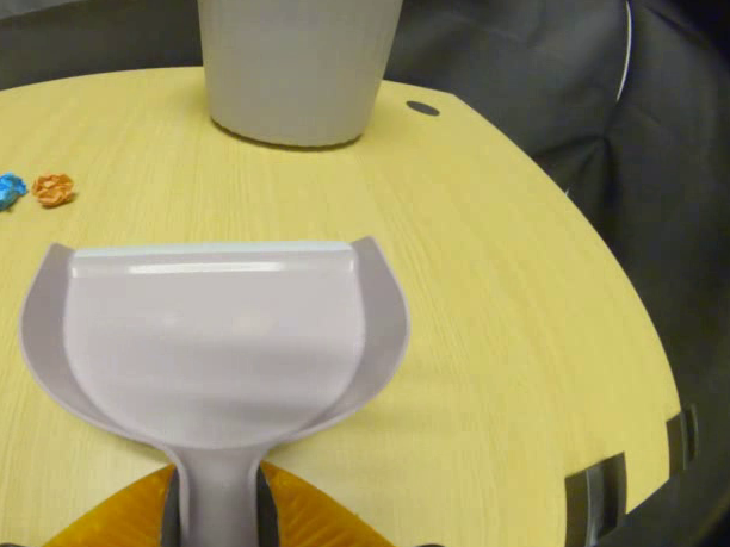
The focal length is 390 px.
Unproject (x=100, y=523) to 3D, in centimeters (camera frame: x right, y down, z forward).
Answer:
(-6.6, 8.2, 6.6)

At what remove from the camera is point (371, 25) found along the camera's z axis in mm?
242

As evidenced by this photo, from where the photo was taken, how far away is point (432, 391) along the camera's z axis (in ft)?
0.605

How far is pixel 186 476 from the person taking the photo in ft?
0.337

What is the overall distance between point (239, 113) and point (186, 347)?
0.778 ft

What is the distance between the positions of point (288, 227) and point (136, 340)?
0.413ft

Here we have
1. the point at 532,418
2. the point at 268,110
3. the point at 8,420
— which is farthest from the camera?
the point at 268,110

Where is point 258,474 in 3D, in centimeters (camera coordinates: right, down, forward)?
(-3.2, 8.1, 11.4)

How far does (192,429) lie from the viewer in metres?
0.134

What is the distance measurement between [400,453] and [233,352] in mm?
95

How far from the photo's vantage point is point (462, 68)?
66.5 cm

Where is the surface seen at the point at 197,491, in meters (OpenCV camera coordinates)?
(-0.050, 0.085, 0.101)

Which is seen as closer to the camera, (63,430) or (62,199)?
(63,430)

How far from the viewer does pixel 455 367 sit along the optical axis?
7.85 inches

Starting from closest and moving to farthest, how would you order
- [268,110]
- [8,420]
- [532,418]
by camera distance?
[8,420] < [532,418] < [268,110]

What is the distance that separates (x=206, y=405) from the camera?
14.3 cm

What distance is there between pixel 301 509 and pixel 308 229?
187mm

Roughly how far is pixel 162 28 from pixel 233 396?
27.32 inches

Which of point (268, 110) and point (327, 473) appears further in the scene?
point (268, 110)

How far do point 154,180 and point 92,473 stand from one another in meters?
0.231

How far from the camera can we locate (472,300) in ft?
0.787

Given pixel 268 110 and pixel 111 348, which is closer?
pixel 111 348

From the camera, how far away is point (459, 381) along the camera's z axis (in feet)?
0.635
